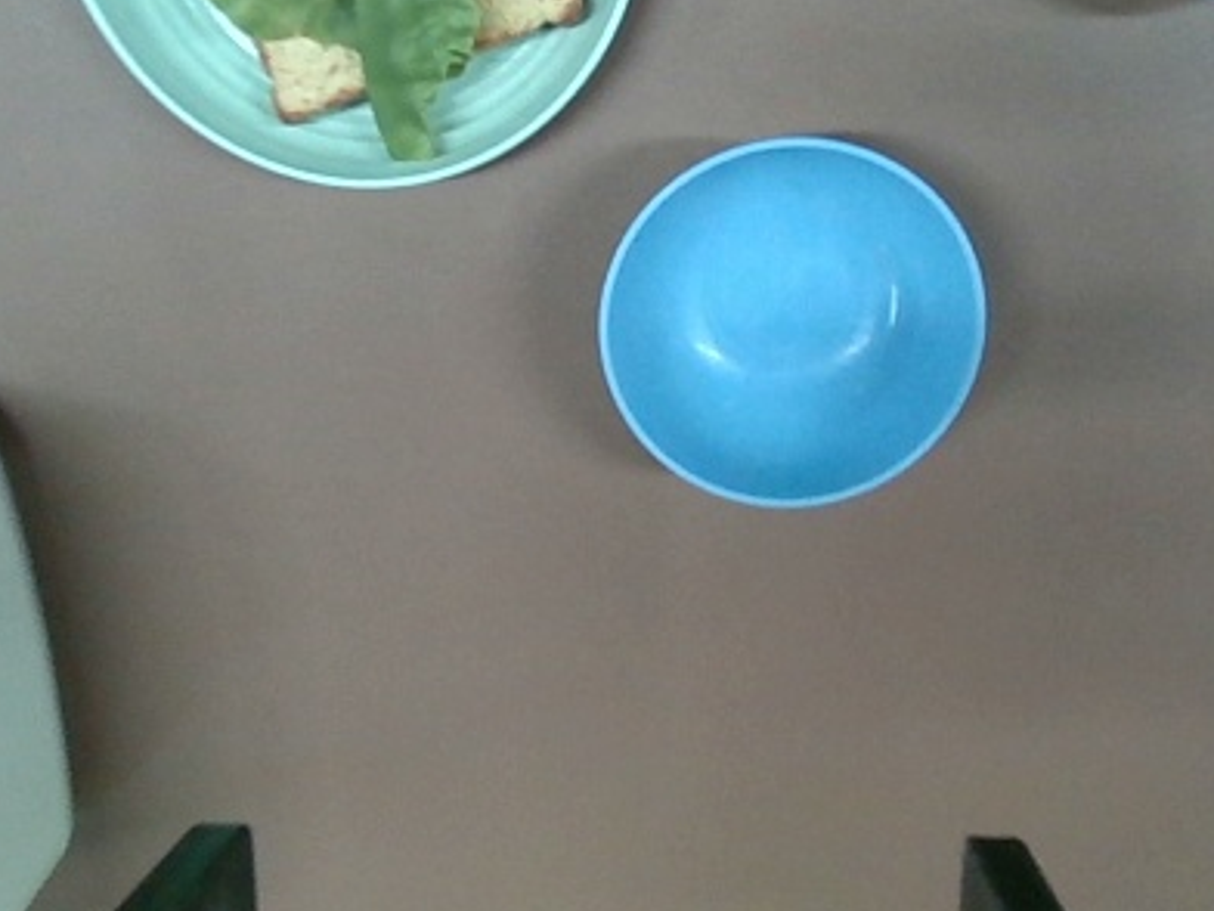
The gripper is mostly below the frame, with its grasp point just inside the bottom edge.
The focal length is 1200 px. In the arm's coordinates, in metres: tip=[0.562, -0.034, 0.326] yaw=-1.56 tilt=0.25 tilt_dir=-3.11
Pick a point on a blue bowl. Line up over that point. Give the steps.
Blue bowl: pixel (794, 292)
Spot straight below the gripper: (650, 346)
Offset right in the image ≈ 0.055 m
Offset up in the image ≈ 0.015 m
Image right, in the arm's axes = (cos(yaw), sin(yaw)) = (cos(-1.56), sin(-1.56)) = (0.011, -1.000)
Image up, in the arm's axes = (-sin(yaw), cos(yaw)) = (1.000, 0.011)
Move = offset right · image right + offset up · image up = 0.055 · (0.011, -1.000) + 0.015 · (1.000, 0.011) = (0.016, -0.055) m
Target = tip + move = (0.562, -0.034) + (0.016, -0.055) = (0.578, -0.089) m
Distance to move = √(0.016² + (-0.055)²) = 0.057 m
Lined up before the move (within 0.02 m)? 0.057 ≥ 0.02, so no
